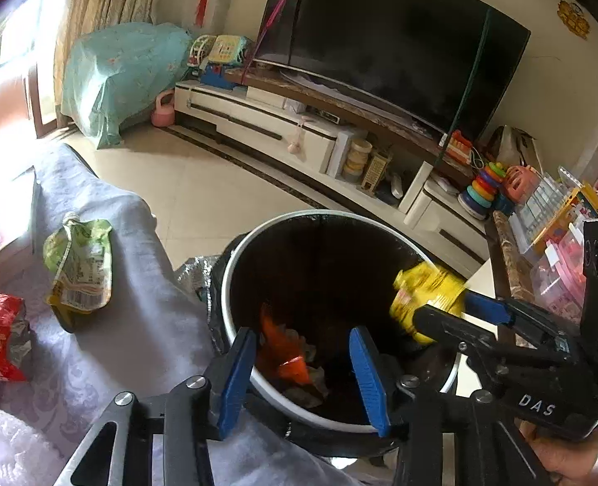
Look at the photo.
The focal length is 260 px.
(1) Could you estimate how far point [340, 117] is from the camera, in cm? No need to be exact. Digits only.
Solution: 90
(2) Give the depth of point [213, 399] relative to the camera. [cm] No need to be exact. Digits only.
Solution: 7
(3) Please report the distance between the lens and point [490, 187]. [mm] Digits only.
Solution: 816
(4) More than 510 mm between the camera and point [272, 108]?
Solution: yes
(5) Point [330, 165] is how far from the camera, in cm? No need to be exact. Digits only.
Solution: 102
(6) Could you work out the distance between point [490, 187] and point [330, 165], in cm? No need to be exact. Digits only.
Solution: 68
